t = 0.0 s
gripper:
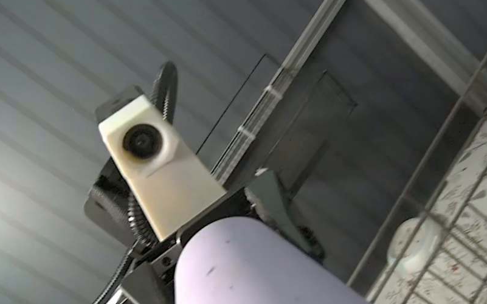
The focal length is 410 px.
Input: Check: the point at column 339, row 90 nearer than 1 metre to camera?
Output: yes
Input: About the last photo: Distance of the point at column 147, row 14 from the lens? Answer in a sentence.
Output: The point at column 147, row 14 has a depth from the camera of 0.775 metres.
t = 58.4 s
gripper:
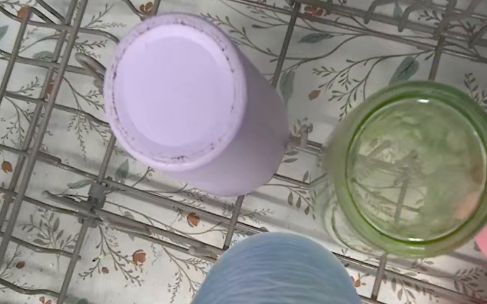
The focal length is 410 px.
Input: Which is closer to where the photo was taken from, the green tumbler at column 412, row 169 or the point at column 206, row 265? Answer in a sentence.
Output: Of the green tumbler at column 412, row 169 and the point at column 206, row 265, nearest the camera position is the green tumbler at column 412, row 169.
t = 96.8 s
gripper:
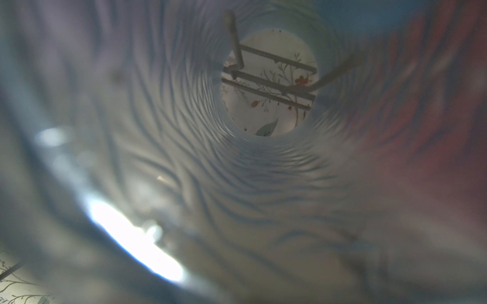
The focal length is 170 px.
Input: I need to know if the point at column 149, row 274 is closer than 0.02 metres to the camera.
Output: no
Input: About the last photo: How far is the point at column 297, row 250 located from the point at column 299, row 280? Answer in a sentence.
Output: The point at column 297, row 250 and the point at column 299, row 280 sit about 0.007 metres from each other.
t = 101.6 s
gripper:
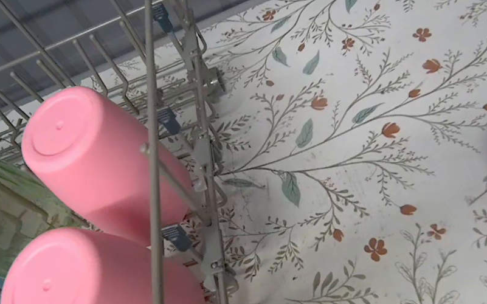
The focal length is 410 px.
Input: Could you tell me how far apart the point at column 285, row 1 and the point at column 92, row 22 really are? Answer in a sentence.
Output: The direct distance between the point at column 285, row 1 and the point at column 92, row 22 works out to 0.243 metres.
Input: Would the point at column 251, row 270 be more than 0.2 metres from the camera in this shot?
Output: yes
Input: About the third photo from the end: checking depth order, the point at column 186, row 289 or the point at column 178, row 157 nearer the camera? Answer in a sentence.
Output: Between the point at column 186, row 289 and the point at column 178, row 157, the one more in the foreground is the point at column 178, row 157.
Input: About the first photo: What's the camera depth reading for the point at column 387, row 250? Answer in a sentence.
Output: The z-distance from the camera to the point at column 387, row 250 is 0.787 metres.
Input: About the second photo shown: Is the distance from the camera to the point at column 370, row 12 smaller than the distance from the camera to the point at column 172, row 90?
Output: no
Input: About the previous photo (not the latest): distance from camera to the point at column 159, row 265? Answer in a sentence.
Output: The distance between the lens and the point at column 159, row 265 is 0.041 metres.
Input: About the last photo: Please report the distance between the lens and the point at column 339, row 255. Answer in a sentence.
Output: The camera sees the point at column 339, row 255 at a depth of 0.308 metres.
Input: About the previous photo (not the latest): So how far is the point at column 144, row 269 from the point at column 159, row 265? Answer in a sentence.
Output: The estimated distance from the point at column 159, row 265 to the point at column 144, row 269 is 0.003 metres.
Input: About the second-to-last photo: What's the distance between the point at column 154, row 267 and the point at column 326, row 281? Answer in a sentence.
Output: distance from the point at column 154, row 267 to the point at column 326, row 281 is roughly 0.040 metres
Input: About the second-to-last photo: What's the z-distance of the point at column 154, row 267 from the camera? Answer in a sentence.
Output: The camera sees the point at column 154, row 267 at a depth of 0.040 metres.
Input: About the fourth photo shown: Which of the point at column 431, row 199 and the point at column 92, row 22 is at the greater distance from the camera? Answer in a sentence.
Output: Between the point at column 431, row 199 and the point at column 92, row 22, the object deeper in the scene is the point at column 92, row 22.
